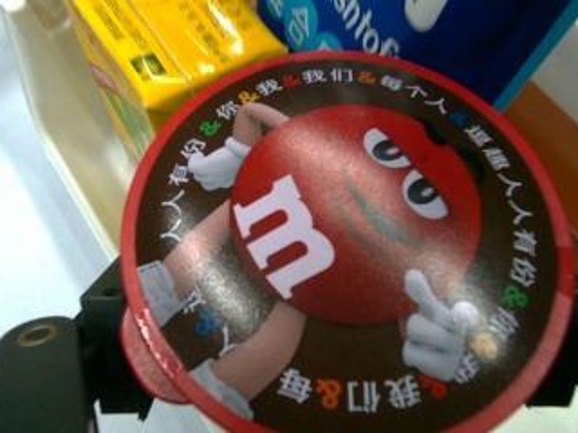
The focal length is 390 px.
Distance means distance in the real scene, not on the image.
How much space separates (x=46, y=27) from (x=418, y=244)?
15.9 centimetres

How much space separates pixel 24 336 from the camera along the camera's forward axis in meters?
0.067

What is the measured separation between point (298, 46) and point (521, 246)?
85 mm

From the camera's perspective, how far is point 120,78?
0.336 feet

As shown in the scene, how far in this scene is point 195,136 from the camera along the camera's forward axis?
7.5 centimetres

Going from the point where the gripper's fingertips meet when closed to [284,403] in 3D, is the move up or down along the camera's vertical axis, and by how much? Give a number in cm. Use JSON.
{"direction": "down", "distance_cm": 2.0}

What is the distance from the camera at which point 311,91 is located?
0.078 meters

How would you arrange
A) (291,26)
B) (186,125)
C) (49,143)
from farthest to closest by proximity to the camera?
(49,143), (291,26), (186,125)

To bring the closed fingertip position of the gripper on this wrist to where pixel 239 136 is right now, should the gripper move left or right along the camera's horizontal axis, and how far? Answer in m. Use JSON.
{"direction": "left", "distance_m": 0.018}

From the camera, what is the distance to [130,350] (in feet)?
0.218

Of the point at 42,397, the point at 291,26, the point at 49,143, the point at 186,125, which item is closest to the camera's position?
the point at 42,397

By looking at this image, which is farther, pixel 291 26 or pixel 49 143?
pixel 49 143

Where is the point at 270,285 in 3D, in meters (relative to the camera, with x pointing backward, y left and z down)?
(-0.064, 0.003, 0.011)

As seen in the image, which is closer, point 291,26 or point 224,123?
point 224,123

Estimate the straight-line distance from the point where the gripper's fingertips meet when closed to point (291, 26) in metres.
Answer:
0.065

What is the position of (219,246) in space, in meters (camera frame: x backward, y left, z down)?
(-0.067, 0.012, 0.005)

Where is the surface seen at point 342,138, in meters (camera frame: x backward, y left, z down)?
(-0.074, -0.010, -0.015)

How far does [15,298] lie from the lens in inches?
6.73

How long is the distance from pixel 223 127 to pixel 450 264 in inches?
1.88

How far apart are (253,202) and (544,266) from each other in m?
0.050

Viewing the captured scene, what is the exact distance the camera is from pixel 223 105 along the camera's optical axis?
7.7 centimetres

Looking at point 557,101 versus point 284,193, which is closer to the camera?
point 284,193

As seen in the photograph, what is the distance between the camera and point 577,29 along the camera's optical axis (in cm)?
16.7

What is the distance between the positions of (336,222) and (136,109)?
69 millimetres

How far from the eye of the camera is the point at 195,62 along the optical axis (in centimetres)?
9.7

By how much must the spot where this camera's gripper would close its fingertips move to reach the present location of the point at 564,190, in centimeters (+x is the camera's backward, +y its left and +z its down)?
(-4.8, -10.5, -1.7)
